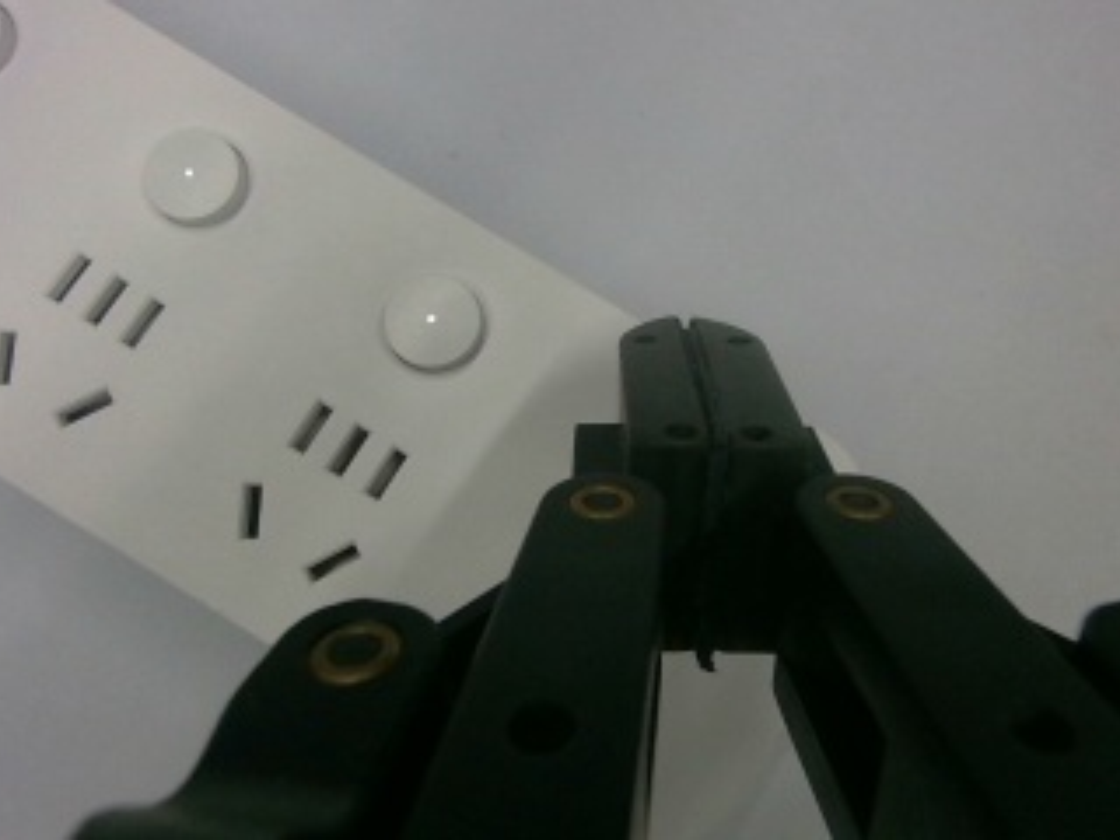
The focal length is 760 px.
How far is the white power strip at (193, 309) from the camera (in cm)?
11.1
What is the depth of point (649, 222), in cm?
14.9
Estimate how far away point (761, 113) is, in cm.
15.4
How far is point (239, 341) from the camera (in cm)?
11.1
